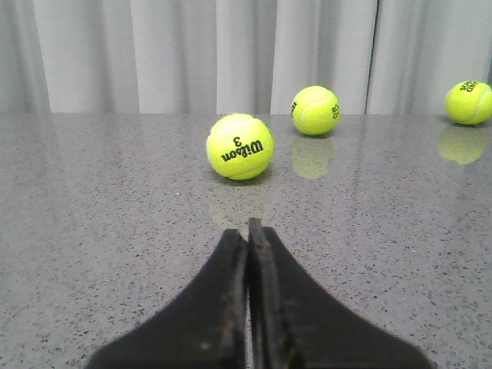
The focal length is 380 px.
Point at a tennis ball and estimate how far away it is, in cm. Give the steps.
Position in the image: (240, 141)
Edges: (210, 133), (269, 160)
Span in the image = sqrt((269 - 210)^2 + (160 - 133)^2) = 65 px
Real span: about 6.8 cm
Depth = focal length * real span / span in the image = 380 * 6.8 / 65 = 39.8 cm
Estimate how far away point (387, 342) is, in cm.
6.2
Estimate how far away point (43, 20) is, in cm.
62.8
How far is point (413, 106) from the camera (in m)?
0.69
